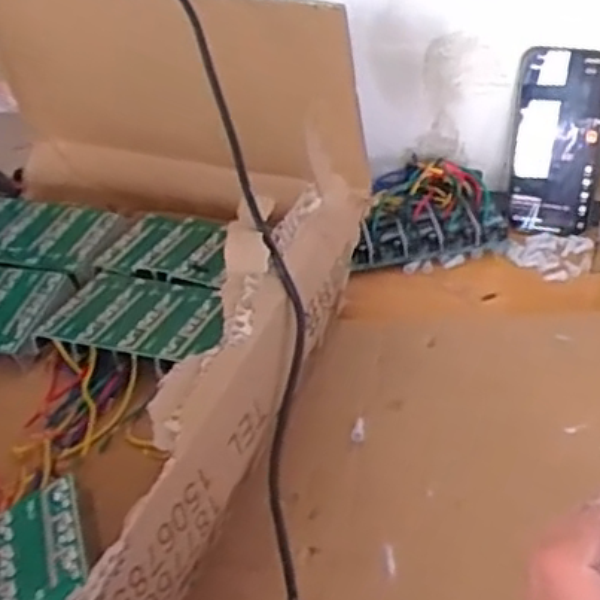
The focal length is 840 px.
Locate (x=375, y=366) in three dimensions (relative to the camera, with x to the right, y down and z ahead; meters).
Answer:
(0.060, 0.052, 0.645)

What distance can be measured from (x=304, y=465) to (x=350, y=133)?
0.837 feet

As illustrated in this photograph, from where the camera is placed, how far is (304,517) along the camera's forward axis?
53.9 centimetres

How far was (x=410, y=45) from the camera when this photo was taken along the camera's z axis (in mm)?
794

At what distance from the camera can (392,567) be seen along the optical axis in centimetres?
50.0

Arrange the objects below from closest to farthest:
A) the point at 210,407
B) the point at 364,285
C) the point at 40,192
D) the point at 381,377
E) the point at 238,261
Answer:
the point at 210,407, the point at 238,261, the point at 381,377, the point at 364,285, the point at 40,192

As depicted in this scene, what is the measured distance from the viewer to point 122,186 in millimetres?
774

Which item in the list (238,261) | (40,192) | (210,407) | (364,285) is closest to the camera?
(210,407)

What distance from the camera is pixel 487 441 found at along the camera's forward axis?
0.57m

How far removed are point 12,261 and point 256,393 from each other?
27.8cm

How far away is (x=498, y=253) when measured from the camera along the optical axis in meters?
0.76

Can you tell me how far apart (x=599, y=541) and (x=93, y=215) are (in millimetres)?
539

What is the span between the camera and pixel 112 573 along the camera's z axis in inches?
15.20

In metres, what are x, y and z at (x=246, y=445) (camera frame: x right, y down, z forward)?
(-0.030, 0.086, 0.494)

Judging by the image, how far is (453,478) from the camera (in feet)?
1.79

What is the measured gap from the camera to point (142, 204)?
787mm

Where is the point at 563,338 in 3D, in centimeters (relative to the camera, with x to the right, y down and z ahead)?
(20.7, 3.1, 63.8)

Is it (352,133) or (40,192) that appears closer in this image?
(352,133)

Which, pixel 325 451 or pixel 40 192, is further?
pixel 40 192

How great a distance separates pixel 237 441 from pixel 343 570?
10.7 centimetres

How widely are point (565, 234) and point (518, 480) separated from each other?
31.4 centimetres

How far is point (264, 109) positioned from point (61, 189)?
25.4 centimetres

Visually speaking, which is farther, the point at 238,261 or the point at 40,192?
the point at 40,192
